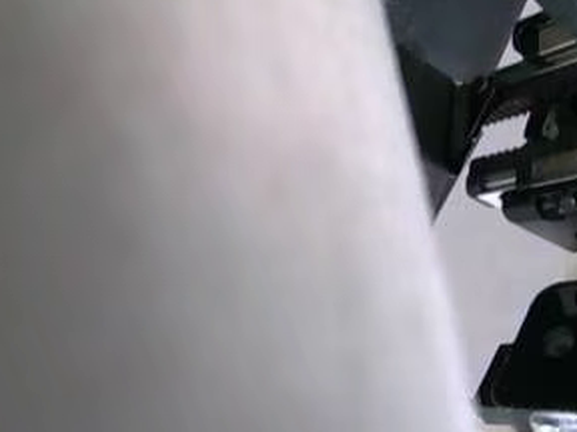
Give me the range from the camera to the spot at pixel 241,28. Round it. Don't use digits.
two inches
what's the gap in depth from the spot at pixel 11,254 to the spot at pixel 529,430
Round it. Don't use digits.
five inches
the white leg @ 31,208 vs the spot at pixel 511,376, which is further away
the spot at pixel 511,376
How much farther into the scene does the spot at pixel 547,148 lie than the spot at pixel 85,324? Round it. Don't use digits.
six inches
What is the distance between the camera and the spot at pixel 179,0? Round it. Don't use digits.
two inches
